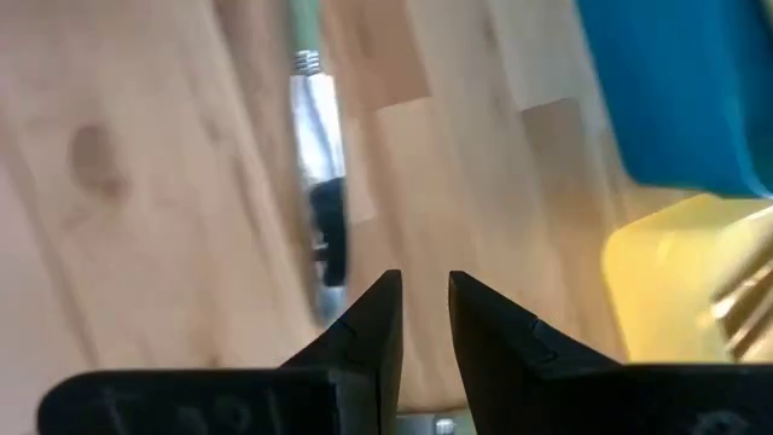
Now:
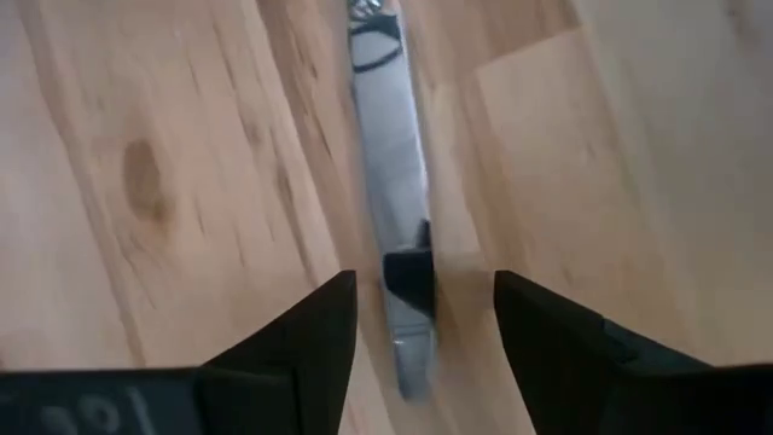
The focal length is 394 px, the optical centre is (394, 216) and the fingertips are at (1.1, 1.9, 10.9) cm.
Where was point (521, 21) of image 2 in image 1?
[403, 86]
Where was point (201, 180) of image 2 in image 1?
[157, 165]
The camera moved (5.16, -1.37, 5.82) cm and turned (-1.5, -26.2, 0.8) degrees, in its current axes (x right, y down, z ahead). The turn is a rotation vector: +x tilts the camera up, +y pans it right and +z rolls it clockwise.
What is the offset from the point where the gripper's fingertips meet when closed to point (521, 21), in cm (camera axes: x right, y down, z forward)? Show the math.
Same point in image 1: (403, 86)
Lens distortion: small
Without the rotation = (403, 86) rotated by (1.5, 26.2, -0.8) degrees = (598, 55)
Shift in x = 598 − 521 = 77 px
Pixels from centre = 598 − 394 = 204 px
Depth = (focal length × move right − pixels from centre × move ahead) ÷ shift = (394 × 5.16 − 204 × 5.82) ÷ 77 = (2033.04 − 1187.28) ÷ 77 = 845.76 ÷ 77 = 11.0 cm
Right of the camera = (x − centre x) × depth ÷ focal length = (521 − 394) × 11.0 ÷ 394 = 3.5 cm
Down from the camera = (y − centre y) × depth ÷ focal length = (21 − 216) × 11.0 ÷ 394 = -5.4 cm
From the fingertips = (right, down, depth) − fingertips = (3.5, -5.4, 11.0) − (1.1, 1.9, 10.9) = (2.4, -7.3, 0.1) cm
Is that point where the fingertips would close? no
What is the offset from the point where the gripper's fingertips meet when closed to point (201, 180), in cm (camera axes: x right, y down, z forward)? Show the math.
Same point in image 1: (157, 165)
Lens distortion: small
Without the rotation = (157, 165) rotated by (1.5, 26.2, -0.8) degrees = (360, 164)
Shift in x = 360 − 201 = 159 px
Pixels from centre = 360 − 394 = -34 px
Depth = (focal length × move right − pixels from centre × move ahead) ÷ shift = (394 × 5.16 − (-34) × 5.82) ÷ 159 = (2033.04 − (-197.88)) ÷ 159 = 2230.92 ÷ 159 = 14.0 cm
Right of the camera = (x − centre x) × depth ÷ focal length = (201 − 394) × 14.0 ÷ 394 = -6.9 cm
Down from the camera = (y − centre y) × depth ÷ focal length = (180 − 216) × 14.0 ÷ 394 = -1.3 cm
From the fingertips = (right, down, depth) − fingertips = (-6.9, -1.3, 14.0) − (1.1, 1.9, 10.9) = (-8.0, -3.2, 3.1) cm
Is that point where the fingertips would close? no
